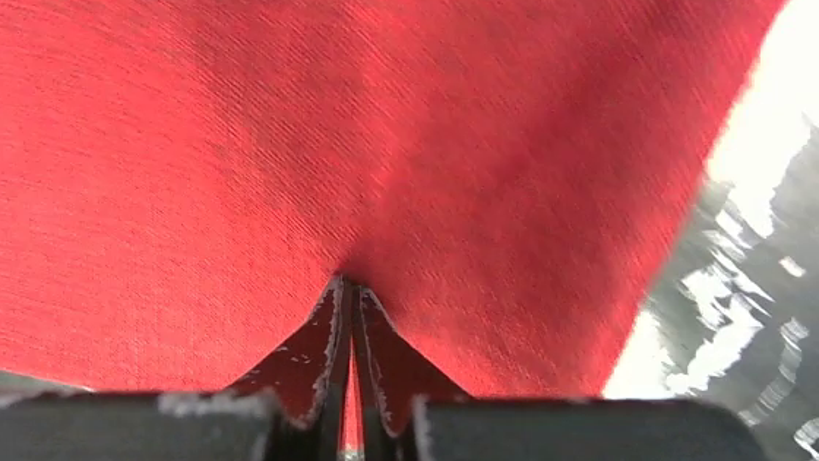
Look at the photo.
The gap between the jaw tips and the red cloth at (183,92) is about 65 mm.
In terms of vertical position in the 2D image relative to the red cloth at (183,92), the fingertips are further down.
